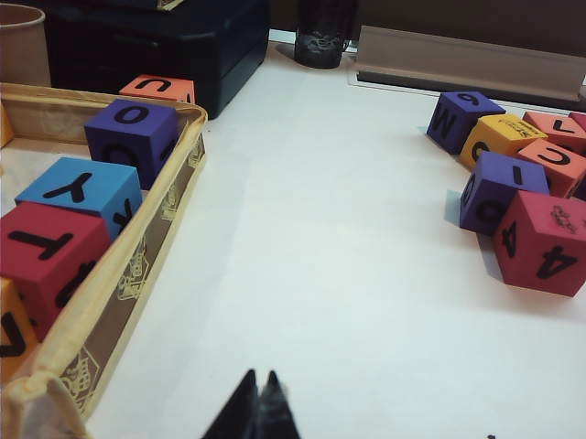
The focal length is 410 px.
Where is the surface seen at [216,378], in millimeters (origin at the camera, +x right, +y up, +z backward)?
(-44, -83, -219)

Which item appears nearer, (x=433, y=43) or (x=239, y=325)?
(x=239, y=325)

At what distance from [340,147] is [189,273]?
0.230m

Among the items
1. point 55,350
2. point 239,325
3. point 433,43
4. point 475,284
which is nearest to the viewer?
point 55,350

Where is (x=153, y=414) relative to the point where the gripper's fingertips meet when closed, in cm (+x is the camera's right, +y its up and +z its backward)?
(-6.2, -5.6, -10.6)

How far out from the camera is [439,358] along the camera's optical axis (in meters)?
0.245

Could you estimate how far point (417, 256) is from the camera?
1.034 ft

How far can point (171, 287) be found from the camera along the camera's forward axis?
0.264 metres

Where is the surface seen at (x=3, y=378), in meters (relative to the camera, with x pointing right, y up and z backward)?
(-0.142, -0.075, -0.198)

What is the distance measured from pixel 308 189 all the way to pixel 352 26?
1.262ft

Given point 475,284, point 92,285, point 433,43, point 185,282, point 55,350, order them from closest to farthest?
point 55,350
point 92,285
point 185,282
point 475,284
point 433,43

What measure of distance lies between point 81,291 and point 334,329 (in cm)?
13.9

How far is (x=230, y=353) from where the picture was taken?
0.232 metres

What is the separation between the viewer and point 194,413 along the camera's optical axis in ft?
0.668

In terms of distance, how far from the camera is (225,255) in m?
0.292

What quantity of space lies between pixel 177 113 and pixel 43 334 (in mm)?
204

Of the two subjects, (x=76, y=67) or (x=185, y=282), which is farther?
(x=76, y=67)

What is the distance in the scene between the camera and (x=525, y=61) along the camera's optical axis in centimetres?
65.9

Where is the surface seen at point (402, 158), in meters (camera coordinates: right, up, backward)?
(0.106, 0.065, -0.434)

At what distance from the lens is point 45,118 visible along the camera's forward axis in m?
0.364

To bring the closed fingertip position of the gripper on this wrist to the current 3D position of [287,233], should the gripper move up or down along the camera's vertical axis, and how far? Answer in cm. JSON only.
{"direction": "up", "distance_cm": 2.8}

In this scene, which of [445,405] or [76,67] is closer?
[445,405]

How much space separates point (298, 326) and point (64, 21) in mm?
359

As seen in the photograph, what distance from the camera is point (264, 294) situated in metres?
0.268

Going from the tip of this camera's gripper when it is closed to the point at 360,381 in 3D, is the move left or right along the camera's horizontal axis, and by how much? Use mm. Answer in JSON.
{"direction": "right", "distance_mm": 42}

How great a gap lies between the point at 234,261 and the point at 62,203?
110 millimetres

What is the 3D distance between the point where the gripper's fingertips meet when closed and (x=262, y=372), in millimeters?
138
